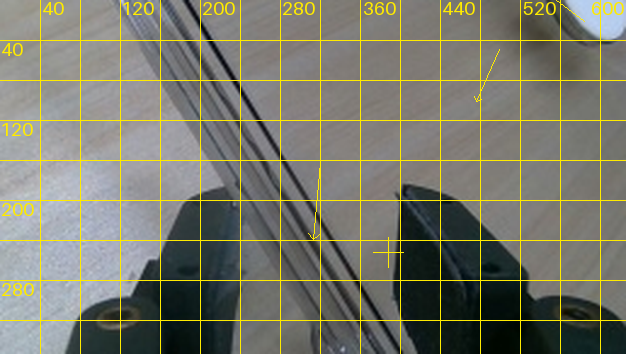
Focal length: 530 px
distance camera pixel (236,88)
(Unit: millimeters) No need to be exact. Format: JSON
{"estimate_mm": 140}
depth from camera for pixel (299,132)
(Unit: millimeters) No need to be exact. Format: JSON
{"estimate_mm": 147}
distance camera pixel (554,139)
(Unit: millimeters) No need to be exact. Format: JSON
{"estimate_mm": 188}
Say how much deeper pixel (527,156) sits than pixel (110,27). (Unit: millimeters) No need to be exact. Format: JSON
{"estimate_mm": 44}
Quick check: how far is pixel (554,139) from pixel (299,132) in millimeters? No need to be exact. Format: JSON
{"estimate_mm": 96}
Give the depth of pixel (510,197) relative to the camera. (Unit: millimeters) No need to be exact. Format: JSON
{"estimate_mm": 168}
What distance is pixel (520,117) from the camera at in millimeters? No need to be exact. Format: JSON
{"estimate_mm": 187}
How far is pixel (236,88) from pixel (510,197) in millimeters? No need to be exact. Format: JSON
{"estimate_mm": 91}
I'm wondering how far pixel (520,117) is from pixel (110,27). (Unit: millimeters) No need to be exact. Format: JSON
{"estimate_mm": 135}
